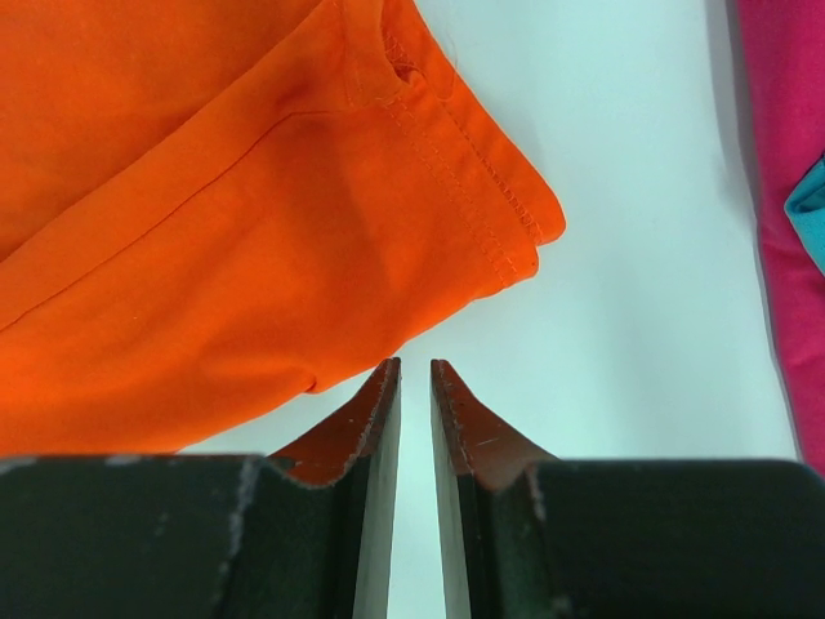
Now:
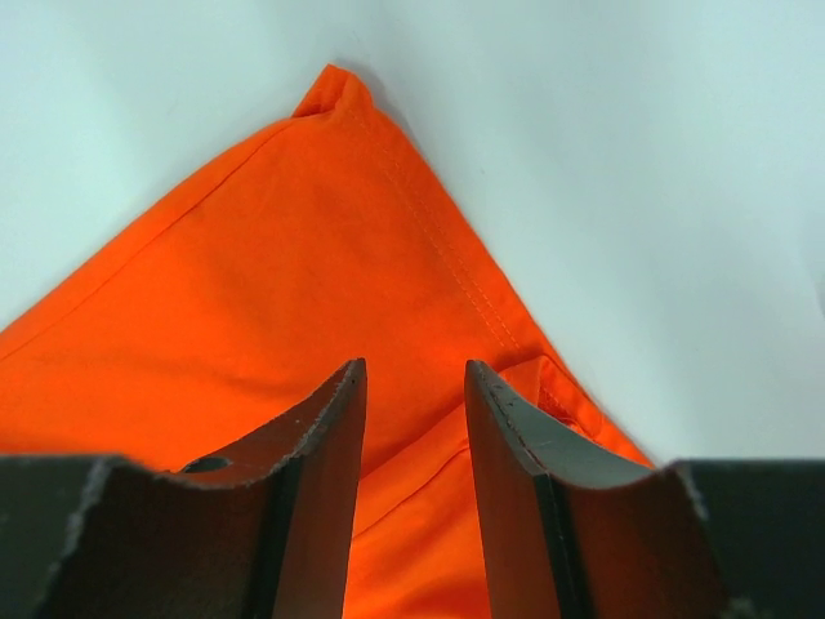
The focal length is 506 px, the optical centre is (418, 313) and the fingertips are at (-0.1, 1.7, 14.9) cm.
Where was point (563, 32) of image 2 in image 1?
out of view
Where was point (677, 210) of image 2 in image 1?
out of view
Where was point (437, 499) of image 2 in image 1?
[247, 189]
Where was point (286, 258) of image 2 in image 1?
out of view
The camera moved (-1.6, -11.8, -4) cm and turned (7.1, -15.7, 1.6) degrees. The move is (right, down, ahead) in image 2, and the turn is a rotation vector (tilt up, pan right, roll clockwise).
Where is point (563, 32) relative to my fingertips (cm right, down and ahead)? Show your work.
In image 1: out of view, so can't triangulate
Depth ≈ 19.8 cm
Right of the camera ≈ 5.8 cm
Down from the camera ≈ -11.1 cm
Offset = (right, down, depth) − fingertips = (5.8, -11.1, 19.8) − (-0.1, 1.7, 14.9) = (5.9, -12.8, 4.9) cm
Between the fingers? no
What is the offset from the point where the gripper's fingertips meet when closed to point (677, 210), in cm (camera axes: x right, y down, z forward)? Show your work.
In image 1: out of view, so can't triangulate
Depth ≈ 20.5 cm
Right of the camera = (x − centre x) × depth ÷ focal length = (677 − 418) × 20.5 ÷ 506 = 10.5 cm
Down from the camera = (y − centre y) × depth ÷ focal length = (210 − 313) × 20.5 ÷ 506 = -4.2 cm
Offset = (right, down, depth) − fingertips = (10.5, -4.2, 20.5) − (-0.1, 1.7, 14.9) = (10.6, -5.9, 5.6) cm
Between the fingers? no
